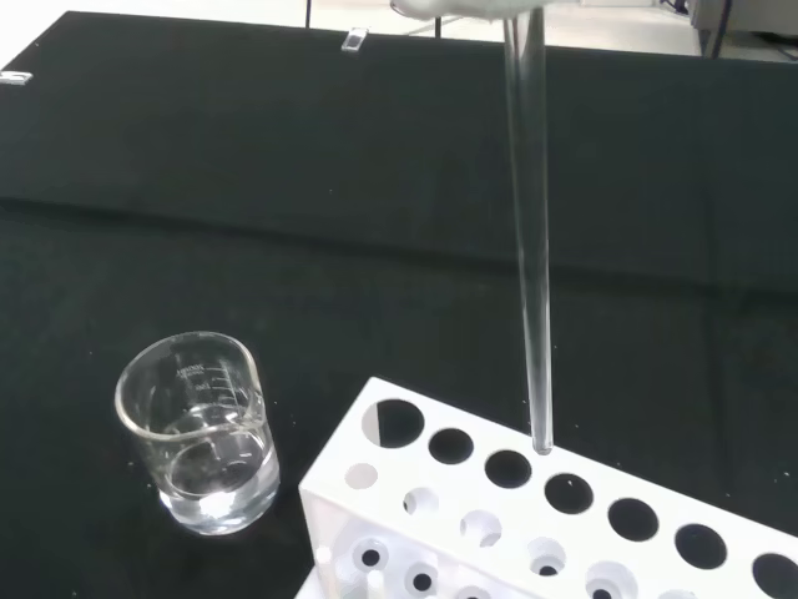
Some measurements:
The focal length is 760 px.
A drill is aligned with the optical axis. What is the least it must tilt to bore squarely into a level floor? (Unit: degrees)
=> approx. 44 deg
